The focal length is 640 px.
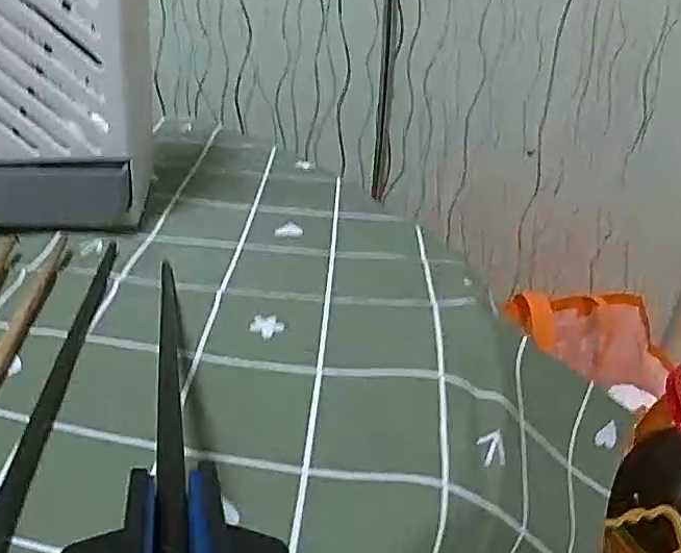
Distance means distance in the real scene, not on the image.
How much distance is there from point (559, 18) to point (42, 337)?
24.03 inches

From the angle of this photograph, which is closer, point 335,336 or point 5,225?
point 335,336

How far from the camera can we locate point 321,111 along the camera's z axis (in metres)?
0.708

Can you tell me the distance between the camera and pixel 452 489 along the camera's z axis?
208mm

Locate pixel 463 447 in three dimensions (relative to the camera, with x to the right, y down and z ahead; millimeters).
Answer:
(47, 60, 226)

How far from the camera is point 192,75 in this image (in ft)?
2.283

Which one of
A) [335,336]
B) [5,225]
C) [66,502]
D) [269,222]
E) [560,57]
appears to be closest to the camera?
[66,502]

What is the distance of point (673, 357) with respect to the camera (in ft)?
2.586

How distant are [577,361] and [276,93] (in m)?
0.438

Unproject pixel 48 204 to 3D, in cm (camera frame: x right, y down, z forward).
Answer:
(-15.0, -4.0, 30.9)

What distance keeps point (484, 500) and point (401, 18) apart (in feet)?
1.805

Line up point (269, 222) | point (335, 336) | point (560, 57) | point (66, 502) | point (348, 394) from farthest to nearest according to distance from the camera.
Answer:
point (560, 57), point (269, 222), point (335, 336), point (348, 394), point (66, 502)

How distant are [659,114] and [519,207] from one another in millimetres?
212

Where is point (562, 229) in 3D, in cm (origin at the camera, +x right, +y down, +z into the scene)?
(27.2, -5.9, 74.3)

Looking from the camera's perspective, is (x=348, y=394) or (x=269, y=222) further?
(x=269, y=222)

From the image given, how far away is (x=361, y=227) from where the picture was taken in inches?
14.48

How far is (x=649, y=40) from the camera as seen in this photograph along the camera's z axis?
0.627m

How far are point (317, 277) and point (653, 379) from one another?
49.5 centimetres

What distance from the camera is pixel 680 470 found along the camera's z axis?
49.2 cm

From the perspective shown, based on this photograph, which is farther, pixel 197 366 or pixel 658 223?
pixel 658 223

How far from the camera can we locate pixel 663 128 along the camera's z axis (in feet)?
2.210

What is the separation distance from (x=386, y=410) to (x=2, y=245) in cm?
21.6

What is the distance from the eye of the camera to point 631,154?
69.2cm
